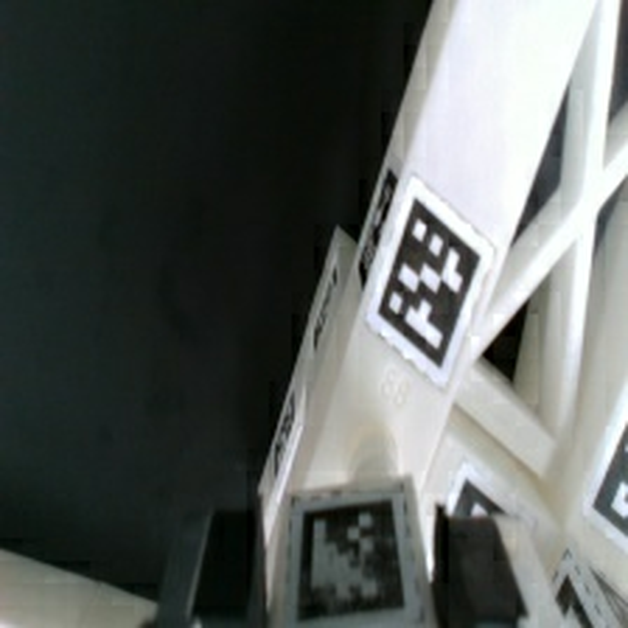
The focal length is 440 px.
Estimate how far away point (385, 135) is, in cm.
20.9
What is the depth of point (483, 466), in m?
0.135
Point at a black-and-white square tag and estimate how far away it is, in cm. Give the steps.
Position in the image: (435, 267)
Endpoints: (383, 267), (476, 299)
Size in the image = sqrt((476 - 383)^2 + (299 - 267)^2) = 98 px
Actual size: about 2.6 cm
Distance from the camera = focal length * actual size / size in the image = 440 * 2.6 / 98 = 11.7 cm
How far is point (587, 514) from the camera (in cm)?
13.2
